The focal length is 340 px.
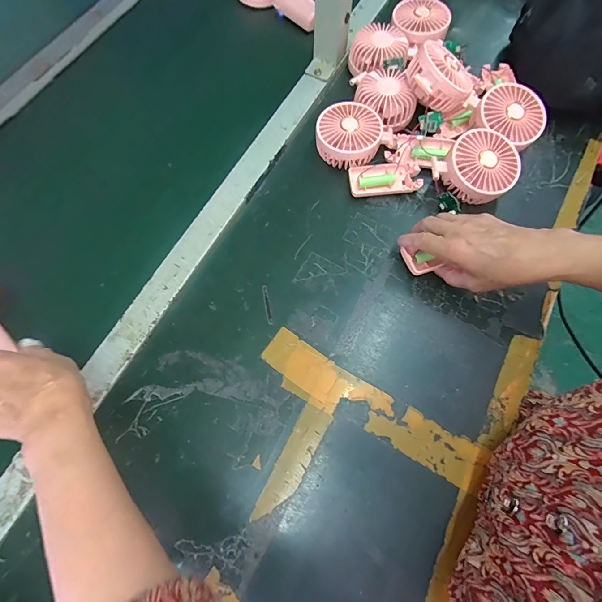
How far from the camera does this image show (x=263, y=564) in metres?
0.32

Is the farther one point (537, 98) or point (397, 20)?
point (397, 20)

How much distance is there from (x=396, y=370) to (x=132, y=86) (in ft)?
1.88

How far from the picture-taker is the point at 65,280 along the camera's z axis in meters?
0.55

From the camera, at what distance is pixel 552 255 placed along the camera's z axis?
0.30 meters

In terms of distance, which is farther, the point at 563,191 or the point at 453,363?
the point at 563,191

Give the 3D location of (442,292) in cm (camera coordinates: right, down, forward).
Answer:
(17.4, -1.1, 41.3)

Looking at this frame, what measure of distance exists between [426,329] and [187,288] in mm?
296

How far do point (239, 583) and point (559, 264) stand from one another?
0.42 metres

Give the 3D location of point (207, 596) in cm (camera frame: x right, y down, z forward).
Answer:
(-6.6, 20.7, 23.5)

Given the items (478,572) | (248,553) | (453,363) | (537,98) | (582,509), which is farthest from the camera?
(537,98)

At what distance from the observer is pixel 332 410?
36.8 cm

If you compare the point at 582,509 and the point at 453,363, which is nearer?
the point at 582,509

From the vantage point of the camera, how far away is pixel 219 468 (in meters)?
0.35

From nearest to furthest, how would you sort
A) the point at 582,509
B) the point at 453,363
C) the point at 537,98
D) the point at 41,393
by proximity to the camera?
the point at 582,509 < the point at 41,393 < the point at 453,363 < the point at 537,98

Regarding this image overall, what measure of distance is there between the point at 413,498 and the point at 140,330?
1.152 feet

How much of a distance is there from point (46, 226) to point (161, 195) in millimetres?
184

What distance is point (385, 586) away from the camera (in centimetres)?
31.2

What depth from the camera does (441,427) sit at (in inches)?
14.13

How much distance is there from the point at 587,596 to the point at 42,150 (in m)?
0.78

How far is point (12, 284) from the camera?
20.19 inches

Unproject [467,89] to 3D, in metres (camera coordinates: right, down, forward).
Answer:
(0.224, -0.285, 0.452)

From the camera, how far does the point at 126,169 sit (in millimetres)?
558
